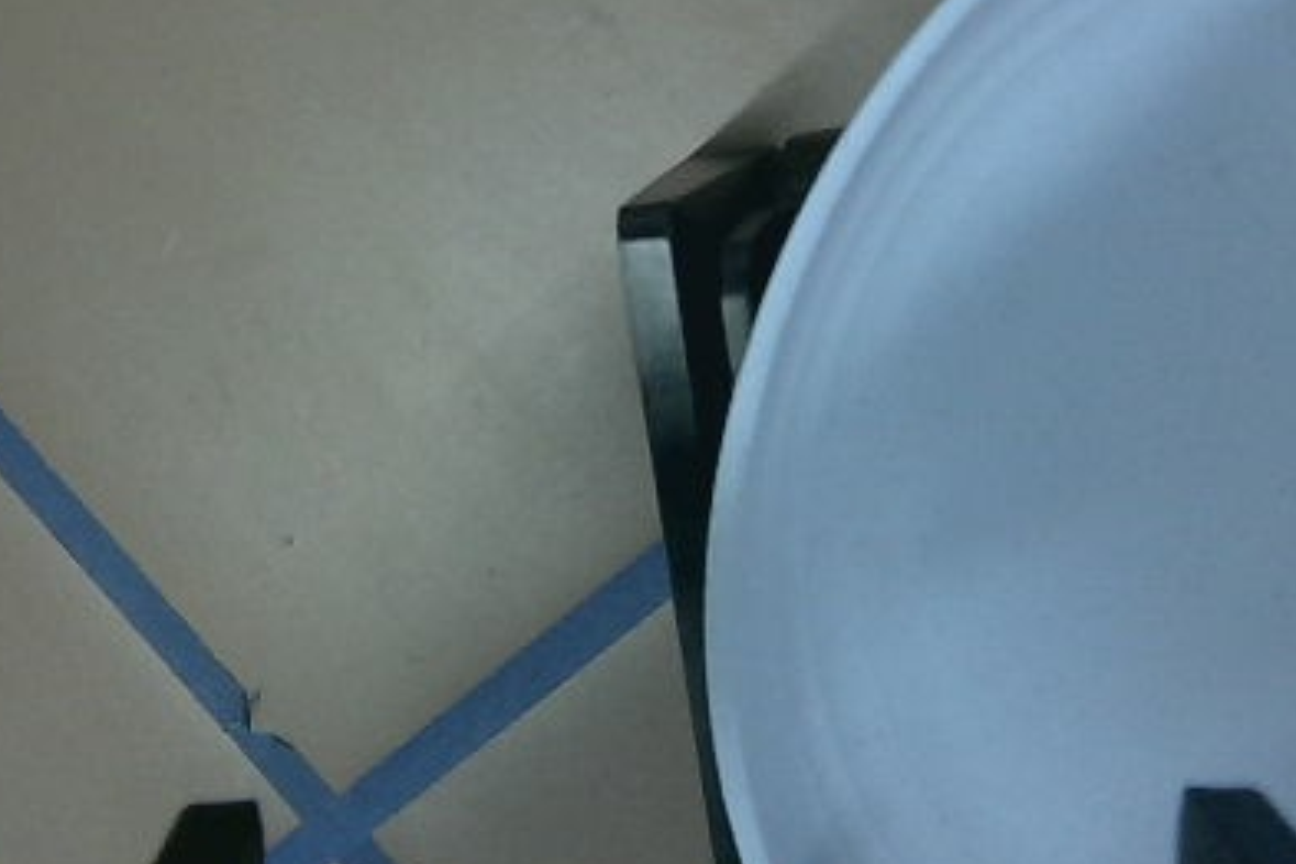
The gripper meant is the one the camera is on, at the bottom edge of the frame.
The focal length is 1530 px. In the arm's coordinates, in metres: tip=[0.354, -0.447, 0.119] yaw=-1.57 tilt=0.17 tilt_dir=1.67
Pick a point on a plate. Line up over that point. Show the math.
Plate: at (1182, 440)
Going straight down, the gripper lands at: (734, 721)
Gap right in the picture ≈ 0.061 m
Gap up in the picture ≈ 0.023 m
Picture right, in the arm's axes = (cos(yaw), sin(yaw)) = (cos(-1.57), sin(-1.57)) = (0.001, -1.000)
Picture up, in the arm's axes = (-sin(yaw), cos(yaw)) = (1.000, 0.001)
Move = gap right · picture right + gap up · picture up = 0.061 · (0.001, -1.000) + 0.023 · (1.000, 0.001) = (0.023, -0.061) m
Target = tip + move = (0.354, -0.447) + (0.023, -0.061) = (0.377, -0.508) m
Distance to move = √(0.023² + (-0.061)²) = 0.065 m
Lined up already (within 0.02 m)? 0.065 ≥ 0.02, so no
